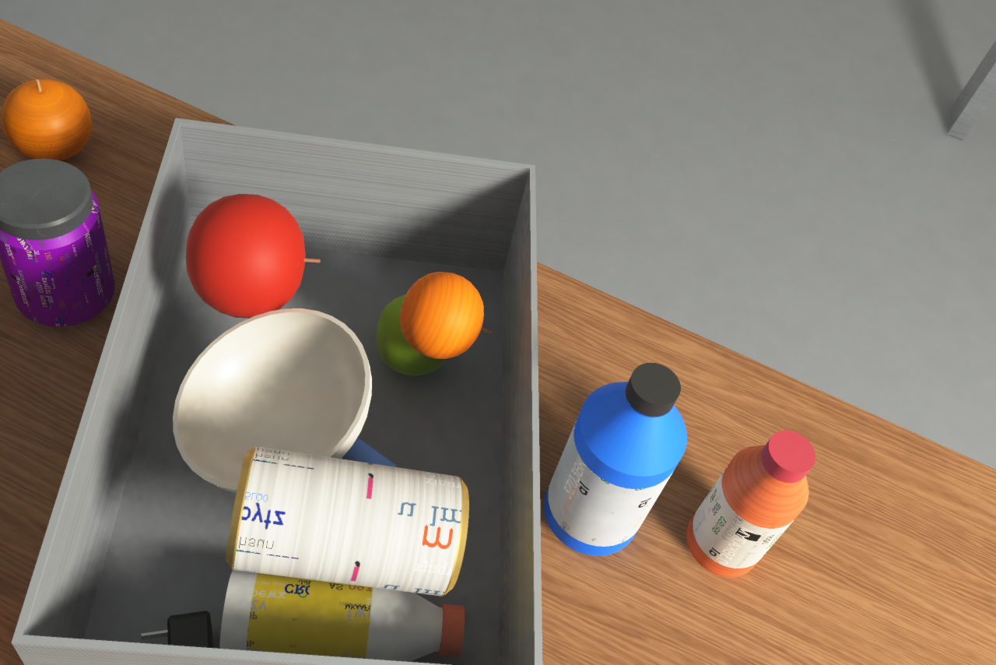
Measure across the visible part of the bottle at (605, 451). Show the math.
True span ≈ 6.6 cm
Endpoints: (570, 436), (668, 479)
Span in pixels = sqrt((668 - 570)^2 + (479 - 436)^2) = 107 px
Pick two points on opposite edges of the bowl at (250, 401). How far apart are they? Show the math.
True span ≈ 12.6 cm
Endpoints: (173, 427), (369, 363)
Span in pixels = sqrt((369 - 173)^2 + (427 - 363)^2) = 206 px
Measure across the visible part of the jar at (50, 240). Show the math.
True span ≈ 12.0 cm
Endpoints: (34, 159), (68, 324)
Span in pixels = sqrt((68 - 34)^2 + (324 - 159)^2) = 168 px
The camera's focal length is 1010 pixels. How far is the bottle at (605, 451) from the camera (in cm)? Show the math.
Depth = focal length * true span / span in pixels = 1010 * 6.6 / 107 = 62.3 cm
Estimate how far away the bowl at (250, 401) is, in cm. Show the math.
Depth = focal length * true span / span in pixels = 1010 * 12.6 / 206 = 61.8 cm
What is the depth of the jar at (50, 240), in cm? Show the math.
Depth = focal length * true span / span in pixels = 1010 * 12.0 / 168 = 72.1 cm
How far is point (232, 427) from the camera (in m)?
0.649
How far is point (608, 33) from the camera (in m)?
2.530
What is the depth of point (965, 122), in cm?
246.2
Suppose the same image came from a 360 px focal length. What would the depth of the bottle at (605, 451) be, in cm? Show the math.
Depth = focal length * true span / span in pixels = 360 * 6.6 / 107 = 22.2 cm
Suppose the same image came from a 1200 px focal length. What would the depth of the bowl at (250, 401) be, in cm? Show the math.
Depth = focal length * true span / span in pixels = 1200 * 12.6 / 206 = 73.4 cm
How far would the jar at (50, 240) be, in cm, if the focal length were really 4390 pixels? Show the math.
Depth = focal length * true span / span in pixels = 4390 * 12.0 / 168 = 313.6 cm
